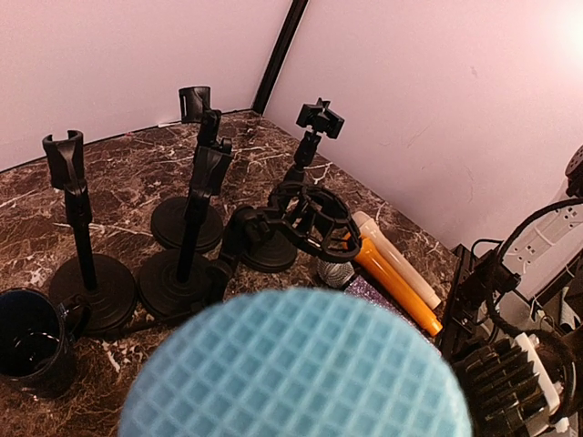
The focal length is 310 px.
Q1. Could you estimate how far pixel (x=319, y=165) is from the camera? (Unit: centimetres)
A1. 76.9 centimetres.

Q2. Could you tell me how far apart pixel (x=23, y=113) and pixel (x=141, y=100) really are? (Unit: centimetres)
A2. 26.4 centimetres.

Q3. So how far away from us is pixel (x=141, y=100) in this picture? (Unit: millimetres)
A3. 594 millimetres.

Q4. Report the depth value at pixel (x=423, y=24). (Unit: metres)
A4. 0.601 metres.

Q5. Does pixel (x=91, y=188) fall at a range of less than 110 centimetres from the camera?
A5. Yes.

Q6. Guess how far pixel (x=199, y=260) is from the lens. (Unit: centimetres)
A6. 40.4 centimetres.

